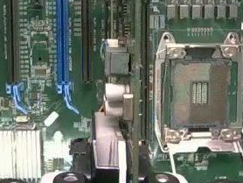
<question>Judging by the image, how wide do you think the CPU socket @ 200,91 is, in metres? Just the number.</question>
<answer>0.081</answer>
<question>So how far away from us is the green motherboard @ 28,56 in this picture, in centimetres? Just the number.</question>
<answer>30.7</answer>
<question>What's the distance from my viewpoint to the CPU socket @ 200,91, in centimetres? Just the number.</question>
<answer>31.1</answer>
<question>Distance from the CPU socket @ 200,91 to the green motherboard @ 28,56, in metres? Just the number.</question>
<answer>0.158</answer>
